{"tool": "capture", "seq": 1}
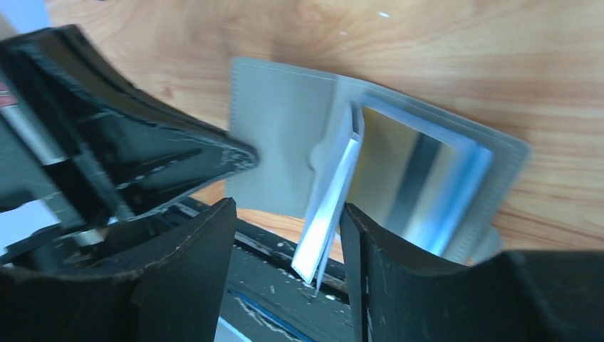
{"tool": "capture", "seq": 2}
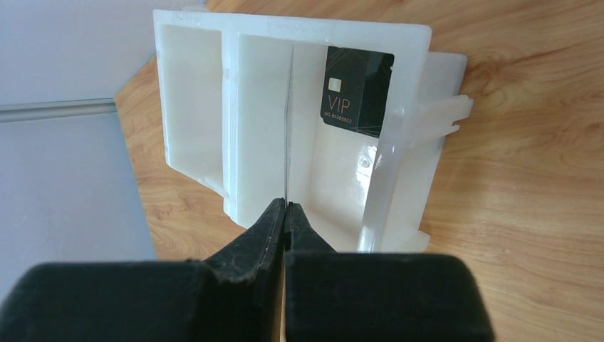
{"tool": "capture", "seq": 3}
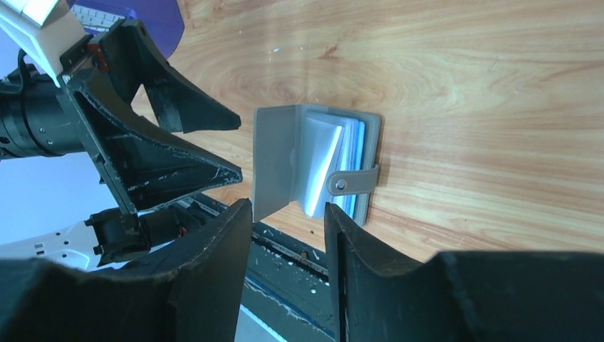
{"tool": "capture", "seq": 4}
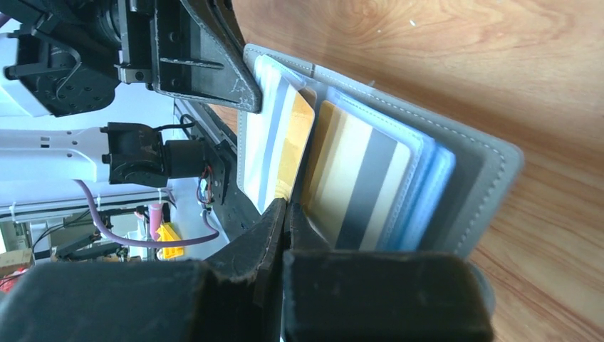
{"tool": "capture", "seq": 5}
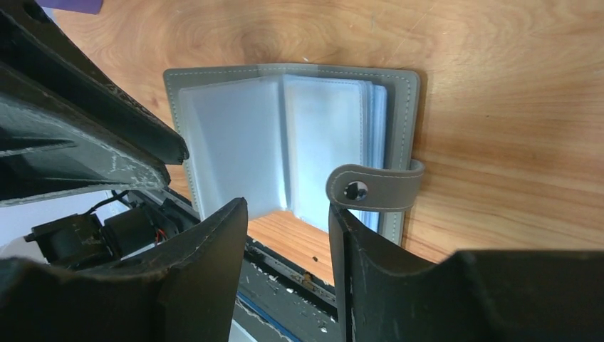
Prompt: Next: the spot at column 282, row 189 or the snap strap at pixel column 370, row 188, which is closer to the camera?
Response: snap strap at pixel column 370, row 188

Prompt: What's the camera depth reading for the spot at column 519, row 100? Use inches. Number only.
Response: 4.4

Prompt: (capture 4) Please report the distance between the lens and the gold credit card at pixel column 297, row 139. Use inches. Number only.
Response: 5.5

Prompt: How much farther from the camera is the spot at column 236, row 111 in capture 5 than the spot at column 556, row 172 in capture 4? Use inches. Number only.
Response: 2.4

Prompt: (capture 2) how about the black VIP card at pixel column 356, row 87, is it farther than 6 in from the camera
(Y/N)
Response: Y

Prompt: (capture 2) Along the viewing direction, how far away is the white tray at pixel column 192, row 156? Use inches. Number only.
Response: 12.4

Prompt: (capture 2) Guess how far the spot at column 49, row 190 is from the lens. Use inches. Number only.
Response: 25.9

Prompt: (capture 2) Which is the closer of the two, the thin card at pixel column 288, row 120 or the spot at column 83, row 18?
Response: thin card at pixel column 288, row 120

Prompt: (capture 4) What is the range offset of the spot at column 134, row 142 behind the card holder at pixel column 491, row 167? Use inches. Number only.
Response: 13.2

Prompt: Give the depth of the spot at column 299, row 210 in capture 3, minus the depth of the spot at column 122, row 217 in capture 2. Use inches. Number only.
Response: -15.8

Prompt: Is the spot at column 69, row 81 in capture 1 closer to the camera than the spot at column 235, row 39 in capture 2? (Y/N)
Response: Y

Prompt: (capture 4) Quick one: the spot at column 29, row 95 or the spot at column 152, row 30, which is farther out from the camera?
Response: spot at column 29, row 95

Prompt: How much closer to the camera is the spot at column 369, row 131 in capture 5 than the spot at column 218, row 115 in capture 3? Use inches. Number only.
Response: 5.6

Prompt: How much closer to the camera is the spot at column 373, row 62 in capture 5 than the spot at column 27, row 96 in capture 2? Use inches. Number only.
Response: 16.8

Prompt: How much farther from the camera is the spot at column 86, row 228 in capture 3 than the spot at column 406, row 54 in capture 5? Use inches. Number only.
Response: 12.7

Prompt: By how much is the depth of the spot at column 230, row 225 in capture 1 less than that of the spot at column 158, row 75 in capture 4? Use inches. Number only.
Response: 2.7

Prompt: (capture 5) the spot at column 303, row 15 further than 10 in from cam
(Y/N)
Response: N

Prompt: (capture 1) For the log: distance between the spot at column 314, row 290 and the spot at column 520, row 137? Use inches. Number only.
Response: 7.2

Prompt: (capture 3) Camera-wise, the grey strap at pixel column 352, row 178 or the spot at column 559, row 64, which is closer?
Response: spot at column 559, row 64

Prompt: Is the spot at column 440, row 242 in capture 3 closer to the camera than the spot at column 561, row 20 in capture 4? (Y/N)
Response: N

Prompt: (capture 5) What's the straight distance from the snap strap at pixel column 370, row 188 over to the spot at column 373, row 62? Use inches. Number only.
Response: 2.5

